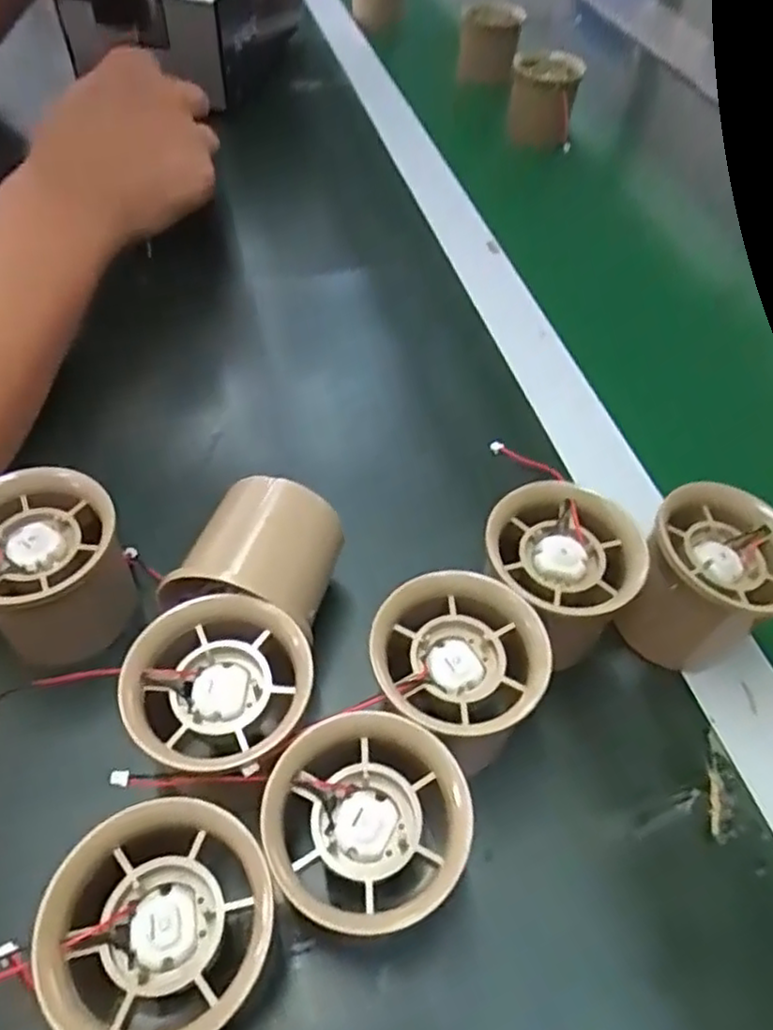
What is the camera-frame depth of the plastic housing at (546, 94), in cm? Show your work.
Opposite edges: (546, 50), (546, 149)
Actual span parallel to the image plane: about 7.5 cm
Apparent span = 149 - 50 = 99 px
Focal length: about 700 px
Depth = focal length * actual span / apparent span = 700 * 7.5 / 99 = 53.0 cm
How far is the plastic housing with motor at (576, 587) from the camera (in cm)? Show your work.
Opposite edges: (503, 496), (598, 640)
Actual span parallel to the image plane: about 6.5 cm
Apparent span = sqrt((598 - 503)^2 + (640 - 496)^2) = 173 px
Depth = focal length * actual span / apparent span = 700 * 6.5 / 173 = 26.3 cm
